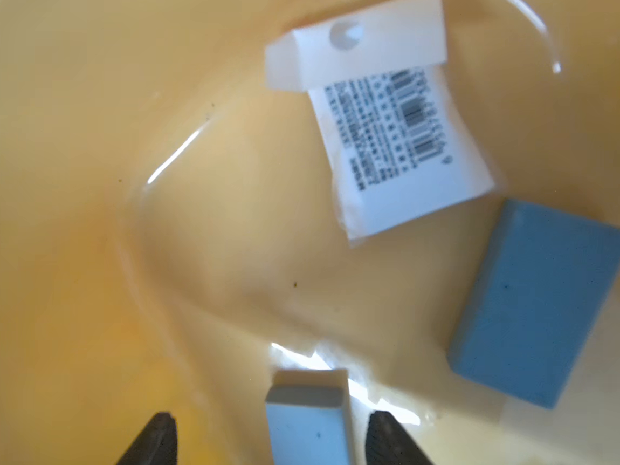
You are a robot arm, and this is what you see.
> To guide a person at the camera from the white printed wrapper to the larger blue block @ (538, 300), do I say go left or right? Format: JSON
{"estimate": "right"}
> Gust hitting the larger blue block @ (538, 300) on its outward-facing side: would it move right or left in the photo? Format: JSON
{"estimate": "left"}
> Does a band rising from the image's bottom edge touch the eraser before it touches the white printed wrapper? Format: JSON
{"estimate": "yes"}
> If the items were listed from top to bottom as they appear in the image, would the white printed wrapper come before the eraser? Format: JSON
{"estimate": "yes"}
